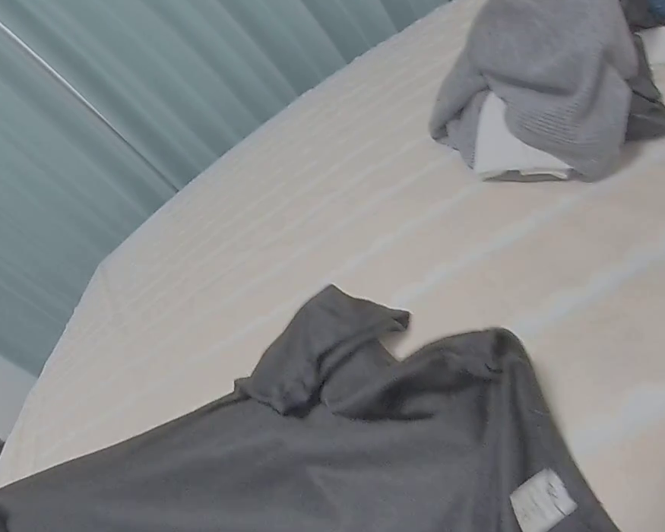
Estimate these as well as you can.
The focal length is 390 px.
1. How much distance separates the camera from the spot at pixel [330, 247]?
40.6 centimetres
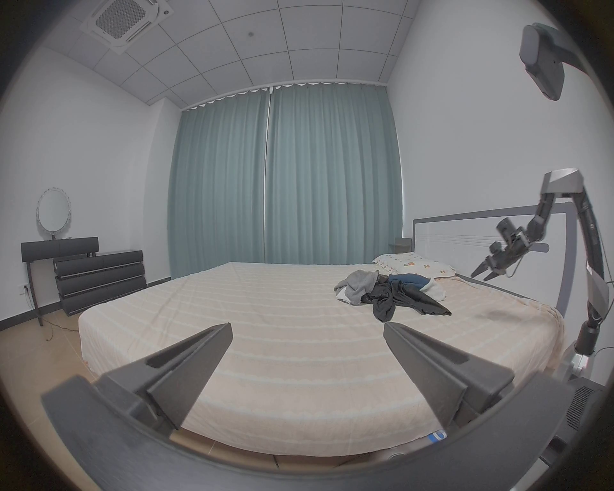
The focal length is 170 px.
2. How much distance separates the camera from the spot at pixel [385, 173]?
182.4 centimetres
